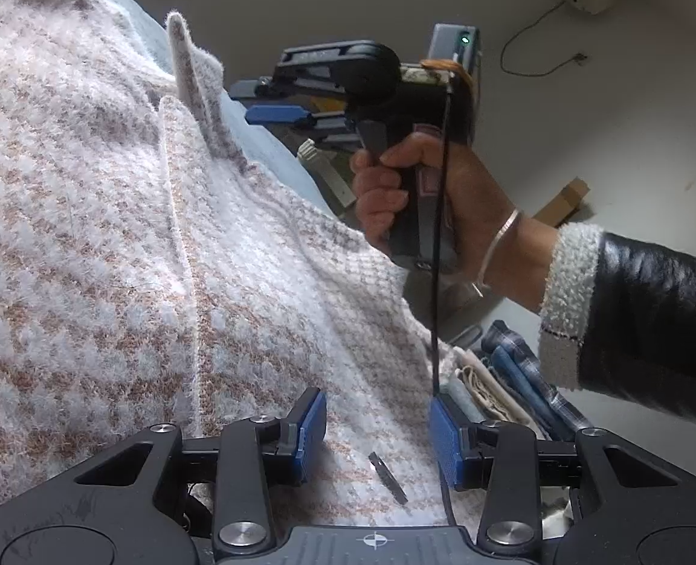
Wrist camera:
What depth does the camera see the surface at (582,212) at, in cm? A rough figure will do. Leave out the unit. 173
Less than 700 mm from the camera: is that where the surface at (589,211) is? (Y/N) N
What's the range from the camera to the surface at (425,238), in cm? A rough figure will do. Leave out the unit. 29
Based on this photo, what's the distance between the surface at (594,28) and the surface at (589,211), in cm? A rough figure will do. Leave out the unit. 114
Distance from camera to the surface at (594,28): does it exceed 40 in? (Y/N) Y
